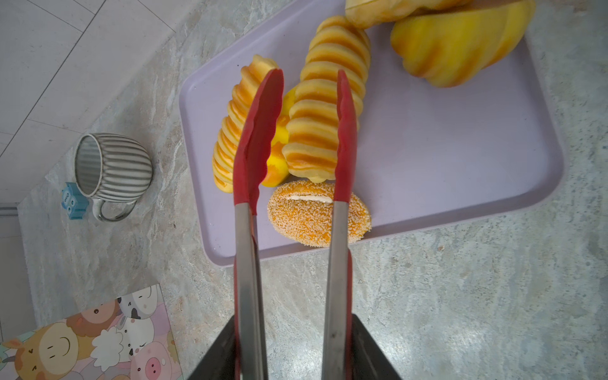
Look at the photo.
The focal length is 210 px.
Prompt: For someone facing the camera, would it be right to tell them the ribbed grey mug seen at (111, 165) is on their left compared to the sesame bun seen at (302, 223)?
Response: No.

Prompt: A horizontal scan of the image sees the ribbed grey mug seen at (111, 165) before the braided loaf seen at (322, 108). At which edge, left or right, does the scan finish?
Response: Right.

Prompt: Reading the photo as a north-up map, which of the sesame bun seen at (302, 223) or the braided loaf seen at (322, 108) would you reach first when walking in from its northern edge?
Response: The braided loaf.

